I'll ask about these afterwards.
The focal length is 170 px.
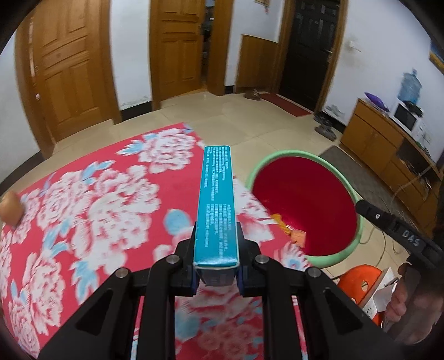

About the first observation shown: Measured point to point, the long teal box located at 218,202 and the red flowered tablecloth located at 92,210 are twenty-two centimetres apart.
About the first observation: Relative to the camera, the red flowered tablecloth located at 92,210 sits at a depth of twenty centimetres.
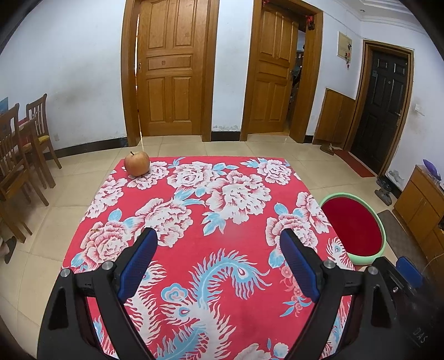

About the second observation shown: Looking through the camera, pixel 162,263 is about twenty-four centimetres away.
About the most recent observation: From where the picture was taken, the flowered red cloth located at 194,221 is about thirty-two centimetres away.
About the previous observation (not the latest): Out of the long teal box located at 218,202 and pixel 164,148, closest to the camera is the long teal box located at 218,202.
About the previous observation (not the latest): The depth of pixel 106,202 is twenty-two centimetres.
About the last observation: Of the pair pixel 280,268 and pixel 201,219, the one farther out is pixel 201,219.
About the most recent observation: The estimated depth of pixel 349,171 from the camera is one hundred seventy centimetres.
